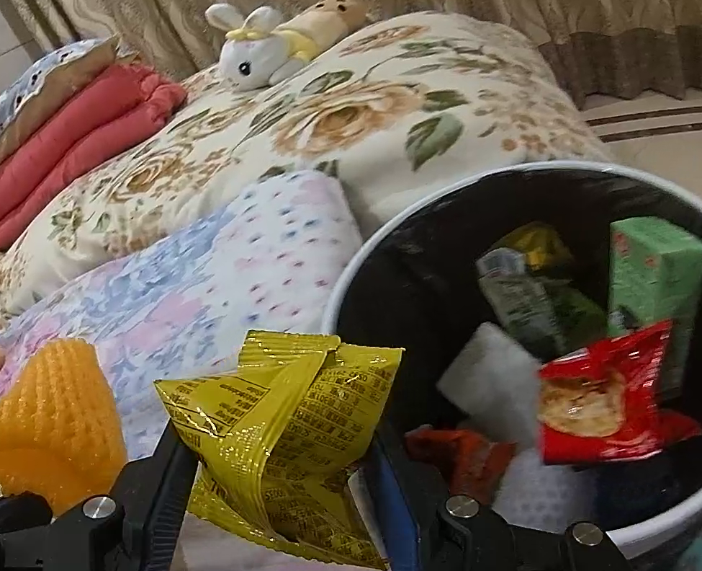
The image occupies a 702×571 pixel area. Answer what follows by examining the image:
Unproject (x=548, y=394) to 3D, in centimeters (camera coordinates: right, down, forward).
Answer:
(9.2, 4.8, 18.5)

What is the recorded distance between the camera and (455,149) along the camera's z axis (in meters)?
0.398

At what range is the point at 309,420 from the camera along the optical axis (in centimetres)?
9.7

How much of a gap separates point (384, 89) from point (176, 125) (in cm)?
46.4

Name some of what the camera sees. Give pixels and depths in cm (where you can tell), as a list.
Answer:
- plush bunny [266, 45]: 73.0 cm
- white bin [698, 524]
- crumpled yellow snack wrapper [288, 441]: 9.6 cm

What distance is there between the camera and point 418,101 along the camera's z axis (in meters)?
0.434

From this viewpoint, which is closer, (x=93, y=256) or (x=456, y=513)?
(x=456, y=513)

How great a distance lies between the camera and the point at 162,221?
540 mm

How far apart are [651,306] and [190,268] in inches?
13.91

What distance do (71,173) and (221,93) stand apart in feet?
1.243

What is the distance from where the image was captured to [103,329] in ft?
1.171

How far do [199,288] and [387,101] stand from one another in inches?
11.07

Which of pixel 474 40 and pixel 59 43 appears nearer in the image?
pixel 474 40

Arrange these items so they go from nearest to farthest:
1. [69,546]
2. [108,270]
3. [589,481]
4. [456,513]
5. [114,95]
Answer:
[69,546] → [456,513] → [589,481] → [108,270] → [114,95]

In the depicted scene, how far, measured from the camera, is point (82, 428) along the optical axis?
0.451ft

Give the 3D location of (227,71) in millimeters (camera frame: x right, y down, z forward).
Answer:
(-221, -416, 759)

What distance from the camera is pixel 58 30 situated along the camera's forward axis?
1.328 metres

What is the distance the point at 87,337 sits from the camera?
36.4cm
